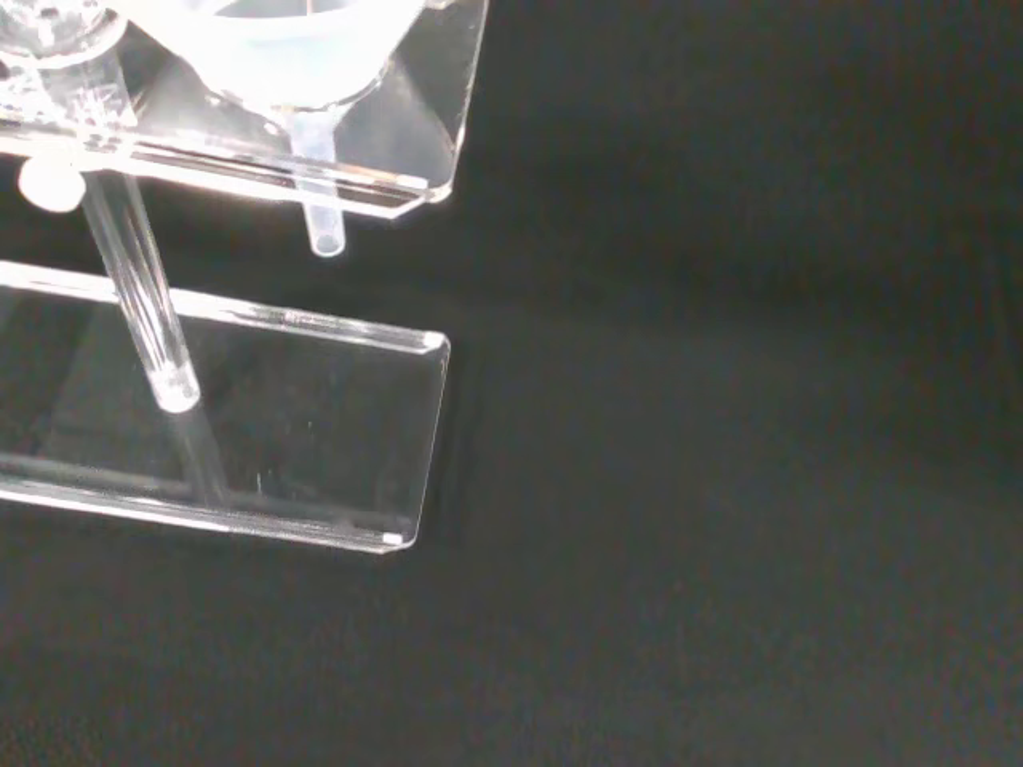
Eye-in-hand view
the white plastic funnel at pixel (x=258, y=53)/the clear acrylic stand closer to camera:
white plastic funnel
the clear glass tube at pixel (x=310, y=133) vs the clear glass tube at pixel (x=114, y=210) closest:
clear glass tube at pixel (x=310, y=133)
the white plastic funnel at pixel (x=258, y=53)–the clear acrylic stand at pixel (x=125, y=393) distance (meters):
0.223
